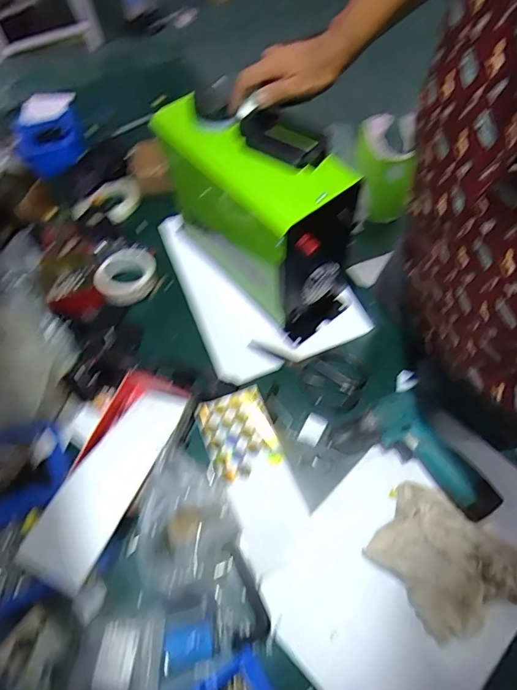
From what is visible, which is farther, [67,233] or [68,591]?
[67,233]

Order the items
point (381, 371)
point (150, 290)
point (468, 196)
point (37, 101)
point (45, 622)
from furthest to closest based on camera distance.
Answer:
point (37, 101) > point (150, 290) > point (381, 371) > point (45, 622) > point (468, 196)

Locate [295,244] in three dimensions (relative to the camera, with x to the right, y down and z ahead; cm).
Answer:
(4.8, -12.9, 55.6)

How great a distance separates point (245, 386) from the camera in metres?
0.696

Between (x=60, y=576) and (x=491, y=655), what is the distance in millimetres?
532

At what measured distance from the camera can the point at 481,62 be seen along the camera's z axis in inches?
9.87

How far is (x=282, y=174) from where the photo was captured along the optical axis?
0.572m

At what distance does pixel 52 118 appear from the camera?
1.052 m

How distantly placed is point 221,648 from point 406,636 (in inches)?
9.09

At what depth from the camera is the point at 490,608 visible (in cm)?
54.0

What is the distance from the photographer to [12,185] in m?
0.869

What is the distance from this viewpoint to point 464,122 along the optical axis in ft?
0.889

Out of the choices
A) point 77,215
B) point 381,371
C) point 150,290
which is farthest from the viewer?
point 77,215

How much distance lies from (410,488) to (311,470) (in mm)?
141

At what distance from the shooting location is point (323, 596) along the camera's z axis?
1.861ft

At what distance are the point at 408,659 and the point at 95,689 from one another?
368 mm

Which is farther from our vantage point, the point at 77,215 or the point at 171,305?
the point at 77,215

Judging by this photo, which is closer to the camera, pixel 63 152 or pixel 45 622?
pixel 45 622

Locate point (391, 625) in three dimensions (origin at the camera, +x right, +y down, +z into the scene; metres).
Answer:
(0.168, 0.356, 0.549)

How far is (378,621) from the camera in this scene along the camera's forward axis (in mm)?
552

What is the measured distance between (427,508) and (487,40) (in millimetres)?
534

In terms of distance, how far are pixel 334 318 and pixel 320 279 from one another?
0.129 meters

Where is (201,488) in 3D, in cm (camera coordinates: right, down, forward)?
(-6.9, 17.5, 52.7)
